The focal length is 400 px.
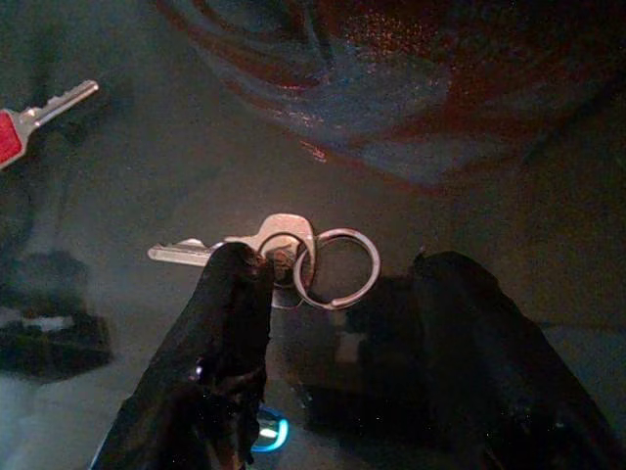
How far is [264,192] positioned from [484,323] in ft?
0.260

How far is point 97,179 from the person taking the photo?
14.2 centimetres

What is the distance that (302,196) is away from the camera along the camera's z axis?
126 mm

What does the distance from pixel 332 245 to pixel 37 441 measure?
11.8cm

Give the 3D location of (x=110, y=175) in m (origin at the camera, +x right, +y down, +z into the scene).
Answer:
(-0.072, -0.019, 0.141)

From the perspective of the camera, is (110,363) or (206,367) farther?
(110,363)

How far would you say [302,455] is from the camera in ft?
0.370

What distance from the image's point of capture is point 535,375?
0.199 ft

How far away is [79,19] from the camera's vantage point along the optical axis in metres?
0.153

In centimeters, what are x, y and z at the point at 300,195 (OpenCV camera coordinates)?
(-0.3, -1.1, 12.6)

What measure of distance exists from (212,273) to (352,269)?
4.9 centimetres

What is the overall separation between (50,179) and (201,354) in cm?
12.2

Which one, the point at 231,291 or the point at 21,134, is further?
the point at 21,134

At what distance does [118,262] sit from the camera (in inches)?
5.33

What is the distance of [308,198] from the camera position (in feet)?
0.411

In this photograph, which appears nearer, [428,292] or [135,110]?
[428,292]

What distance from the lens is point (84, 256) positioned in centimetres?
13.9

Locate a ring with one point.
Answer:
(297, 273)
